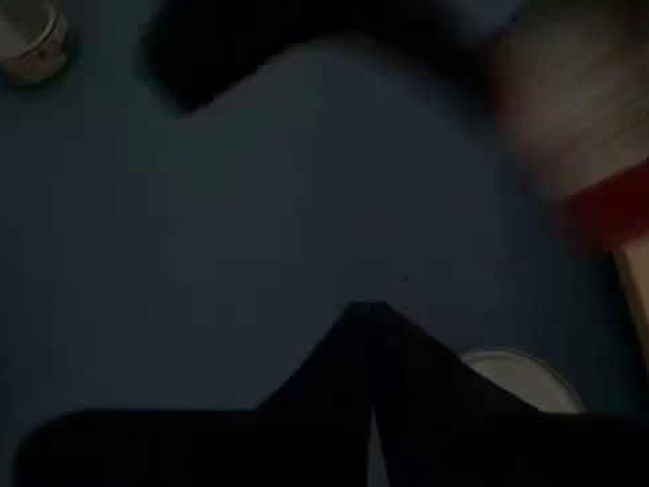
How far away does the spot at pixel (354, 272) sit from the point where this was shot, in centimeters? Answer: About 29.6 cm from the camera.
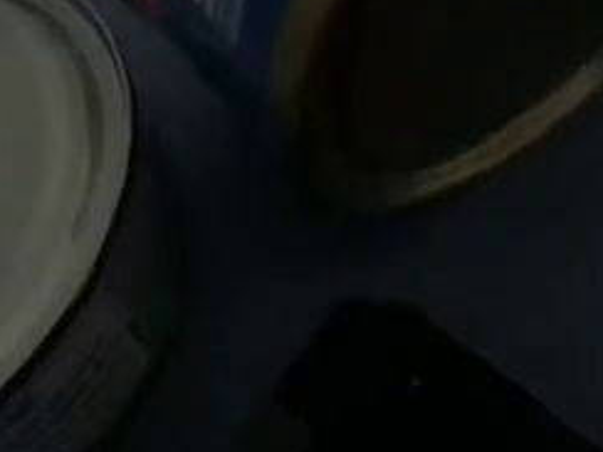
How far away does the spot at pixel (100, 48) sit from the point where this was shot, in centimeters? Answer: About 10.7 cm from the camera.
